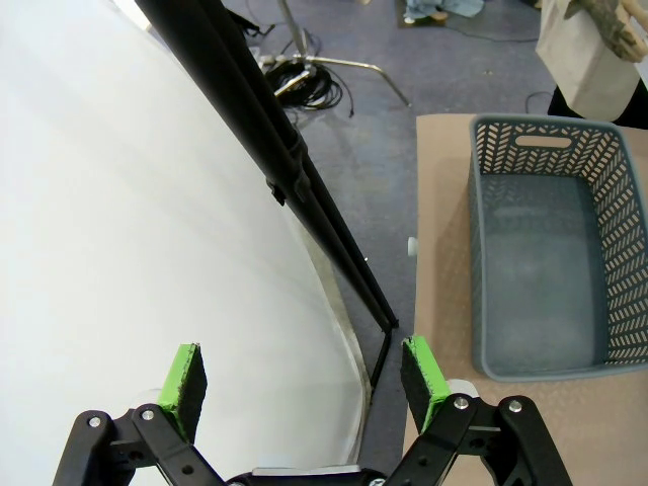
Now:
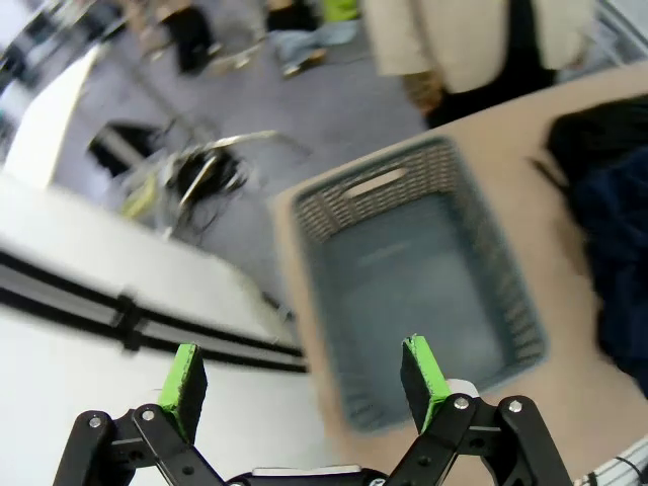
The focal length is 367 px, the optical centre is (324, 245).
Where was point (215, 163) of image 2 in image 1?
[309, 77]
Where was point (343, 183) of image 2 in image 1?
[523, 129]
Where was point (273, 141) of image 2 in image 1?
[375, 77]
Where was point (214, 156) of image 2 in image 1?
[310, 70]
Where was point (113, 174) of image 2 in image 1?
hidden
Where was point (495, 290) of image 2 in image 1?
[608, 288]
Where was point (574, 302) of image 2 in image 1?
out of view
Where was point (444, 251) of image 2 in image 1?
[574, 234]
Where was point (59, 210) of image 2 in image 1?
[152, 58]
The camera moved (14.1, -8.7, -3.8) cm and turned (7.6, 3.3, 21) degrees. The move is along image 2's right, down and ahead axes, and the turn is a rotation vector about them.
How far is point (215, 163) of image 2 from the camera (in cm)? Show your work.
Match in image 1: (309, 77)
Lens distortion: too large to triangulate
Estimated depth ≈ 192.2 cm
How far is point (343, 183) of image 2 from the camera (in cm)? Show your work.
Match in image 1: (523, 129)
Lens distortion: too large to triangulate
Estimated depth ≈ 46.8 cm
